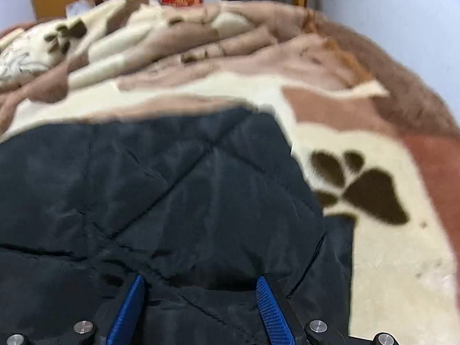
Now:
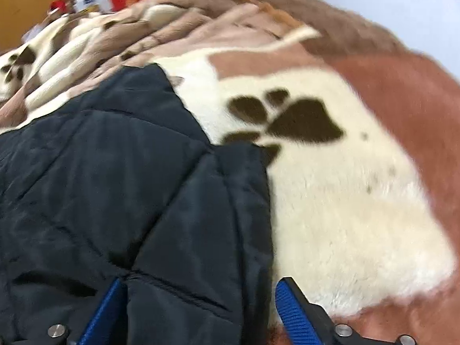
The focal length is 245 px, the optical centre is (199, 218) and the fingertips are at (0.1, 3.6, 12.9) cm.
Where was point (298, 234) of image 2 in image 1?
[363, 307]
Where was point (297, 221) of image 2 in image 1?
[364, 295]
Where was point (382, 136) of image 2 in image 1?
[436, 226]
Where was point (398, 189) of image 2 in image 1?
[439, 279]
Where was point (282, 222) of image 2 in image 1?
[353, 294]
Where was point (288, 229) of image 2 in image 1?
[356, 301]
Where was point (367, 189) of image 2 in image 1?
[417, 275]
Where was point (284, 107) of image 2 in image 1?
[360, 174]
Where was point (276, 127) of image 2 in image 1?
[353, 196]
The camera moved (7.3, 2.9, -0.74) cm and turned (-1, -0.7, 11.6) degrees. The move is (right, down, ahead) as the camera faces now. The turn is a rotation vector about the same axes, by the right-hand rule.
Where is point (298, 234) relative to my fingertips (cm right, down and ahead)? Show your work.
In image 1: (363, 307)
Lens distortion: too large to triangulate
Estimated depth ≈ 15.4 cm
Right of the camera ≈ 6.6 cm
Down from the camera ≈ 1.1 cm
From the fingertips = (right, down, depth) - fingertips = (6.6, 1.1, 15.4) - (0.1, 3.6, 12.9) = (6.5, -2.5, 2.5) cm
Would closing now pinch that exact spot? no
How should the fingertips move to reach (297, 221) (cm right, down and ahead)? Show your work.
In image 1: (364, 295)
Lens distortion: too large to triangulate
Estimated depth ≈ 15.9 cm
Right of the camera ≈ 6.8 cm
Down from the camera ≈ 0.2 cm
From the fingertips = (right, down, depth) - fingertips = (6.8, 0.2, 15.9) - (0.1, 3.6, 12.9) = (6.7, -3.4, 3.0) cm
Would closing now pinch that exact spot? no
